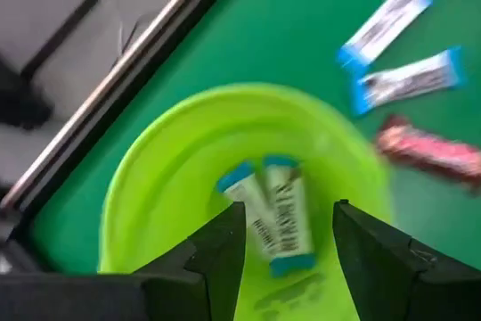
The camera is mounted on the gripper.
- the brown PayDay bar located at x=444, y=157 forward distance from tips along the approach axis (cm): 11.2
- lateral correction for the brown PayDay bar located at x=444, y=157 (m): right 0.128
